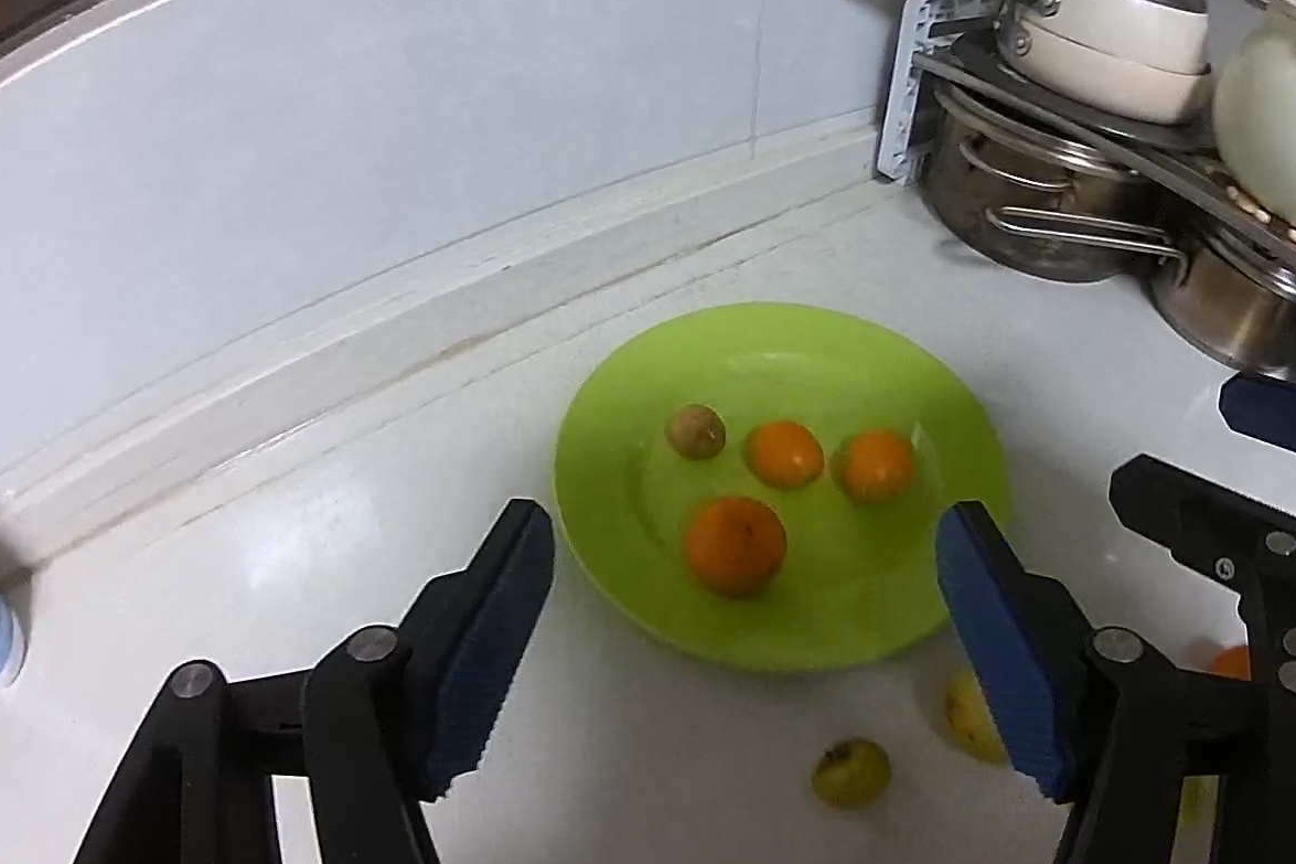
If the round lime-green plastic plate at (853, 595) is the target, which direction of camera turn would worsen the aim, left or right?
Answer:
Left
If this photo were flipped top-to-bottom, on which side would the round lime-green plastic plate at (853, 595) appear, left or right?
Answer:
Right
